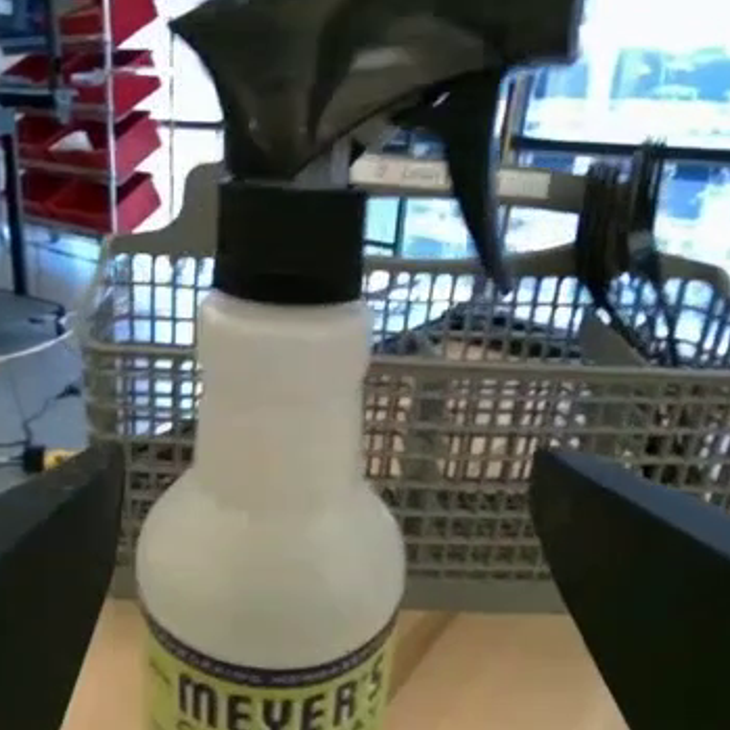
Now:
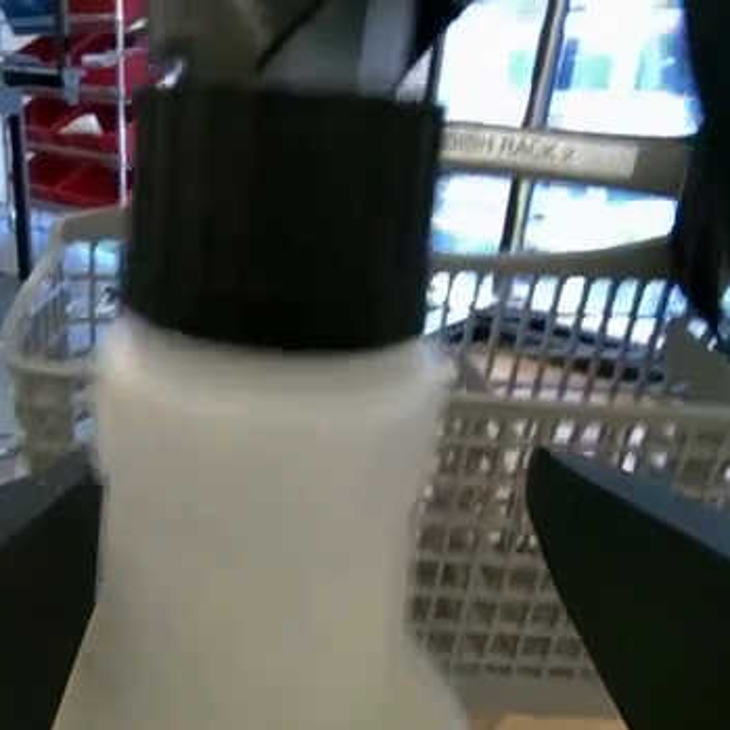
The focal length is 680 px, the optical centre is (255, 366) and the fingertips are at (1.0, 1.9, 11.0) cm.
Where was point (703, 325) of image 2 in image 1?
[605, 311]
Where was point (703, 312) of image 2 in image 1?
[599, 299]
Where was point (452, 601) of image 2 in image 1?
[415, 520]
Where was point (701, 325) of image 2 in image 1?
[604, 311]
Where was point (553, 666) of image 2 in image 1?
[495, 570]
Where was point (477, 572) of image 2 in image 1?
[433, 496]
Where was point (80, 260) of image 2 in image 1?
[121, 269]
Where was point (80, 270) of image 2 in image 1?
[122, 278]
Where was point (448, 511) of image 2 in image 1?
[412, 449]
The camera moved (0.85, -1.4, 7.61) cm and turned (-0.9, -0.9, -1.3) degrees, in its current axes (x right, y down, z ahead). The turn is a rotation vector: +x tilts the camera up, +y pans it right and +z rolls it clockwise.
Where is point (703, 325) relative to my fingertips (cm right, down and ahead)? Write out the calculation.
Same point in image 1: (605, 311)
Lens distortion: small
Without the rotation = (605, 311) rotated by (0.9, 0.9, 1.3) degrees = (620, 308)
Parallax in x = 620 − 703 = -83 px
Pixels from centre = 620 − 255 = 365 px
Depth = (focal length × move right − pixels from centre × move ahead) / parallax = (680 × 0.85 − 365 × 7.61) / (-83) = (578 − 2777.65) / (-83) = -2199.65 / (-83) = 26.5 cm
Right of the camera ≈ 17.7 cm
Down from the camera ≈ -1.6 cm
Offset = (right, down, depth) − fingertips = (17.7, -1.6, 26.5) − (1.0, 1.9, 11.0) = (16.7, -3.5, 15.5) cm
Would closing now pinch that exact spot? no
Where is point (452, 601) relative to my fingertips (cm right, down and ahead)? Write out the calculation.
Same point in image 1: (415, 520)
Lens distortion: small
Without the rotation = (415, 520) rotated by (0.9, 0.9, 1.3) degrees = (422, 513)
Parallax in y = 513 − 601 = -88 px
Pixels from centre = 513 − 366 = 147 px
Depth = (focal length × move down − pixels from centre × move ahead) / parallax = (680 × (-1.4) − 147 × 7.61) / (-88) = (-952 − 1118.67) / (-88) = -2070.67 / (-88) = 23.5 cm
Right of the camera = (x − centre x) × depth / focal length = (452 − 255) × 23.5 / 680 = 6.8 cm
Down from the camera = (y − centre y) × depth / focal length = (601 − 366) × 23.5 / 680 = 8.1 cm
Offset = (right, down, depth) − fingertips = (6.8, 8.1, 23.5) − (1.0, 1.9, 11.0) = (5.8, 6.2, 12.5) cm
Would closing now pinch that exact spot? no
